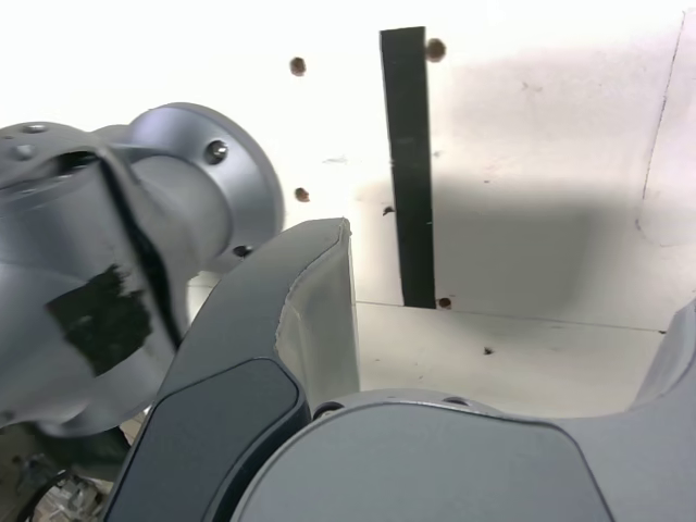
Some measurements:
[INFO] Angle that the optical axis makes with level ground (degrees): 53
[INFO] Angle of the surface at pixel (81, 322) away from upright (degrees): 8
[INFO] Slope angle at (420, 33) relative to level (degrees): 0
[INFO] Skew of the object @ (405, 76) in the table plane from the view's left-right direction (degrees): 82
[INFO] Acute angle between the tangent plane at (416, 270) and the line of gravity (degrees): 89
